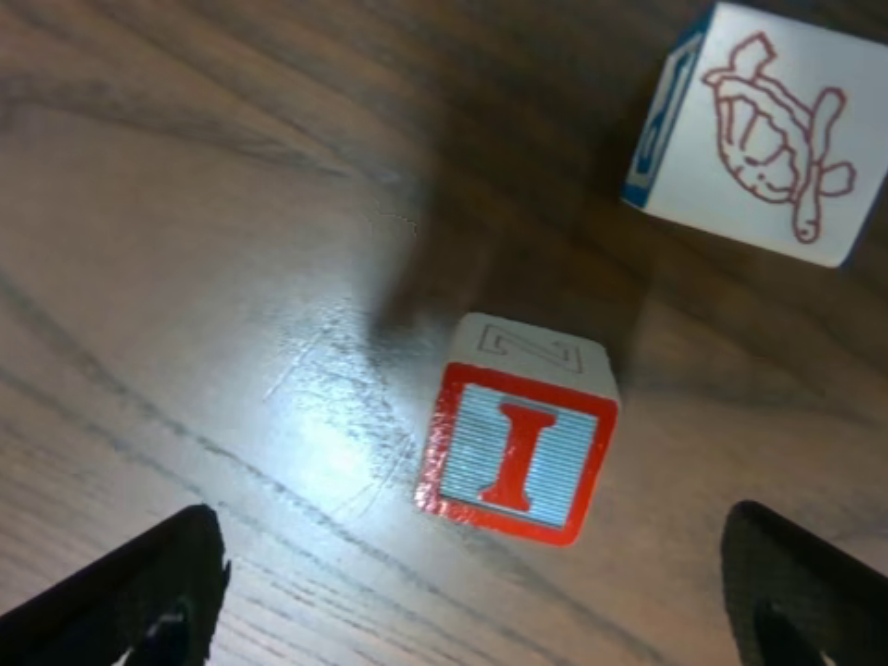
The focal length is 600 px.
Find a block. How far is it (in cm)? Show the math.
Pixel: (526, 413)
Edges: (434, 407), (606, 452)
Span in pixels = √((606 − 434)² + (452 − 407)²) = 178 px
Physical span ≈ 3.0 cm
Depth = focal length × physical span / span in pixels = 600 × 3.0 / 178 = 10.1 cm
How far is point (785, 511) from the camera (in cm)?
13.2
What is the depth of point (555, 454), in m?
0.10
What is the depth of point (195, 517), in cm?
8.8
